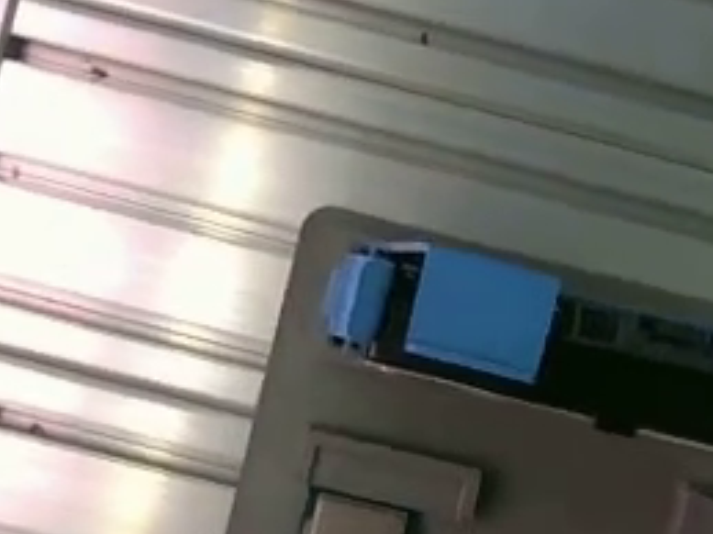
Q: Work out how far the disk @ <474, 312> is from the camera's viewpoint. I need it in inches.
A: The camera is separated from the disk @ <474, 312> by 8.2 inches.
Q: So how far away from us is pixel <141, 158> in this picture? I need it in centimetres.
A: The camera is separated from pixel <141, 158> by 37.0 centimetres.
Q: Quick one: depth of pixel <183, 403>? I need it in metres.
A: The estimated depth of pixel <183, 403> from the camera is 0.367 metres.
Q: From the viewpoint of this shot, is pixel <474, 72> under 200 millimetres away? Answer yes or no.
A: no
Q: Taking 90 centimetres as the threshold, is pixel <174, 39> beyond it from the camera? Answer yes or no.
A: no
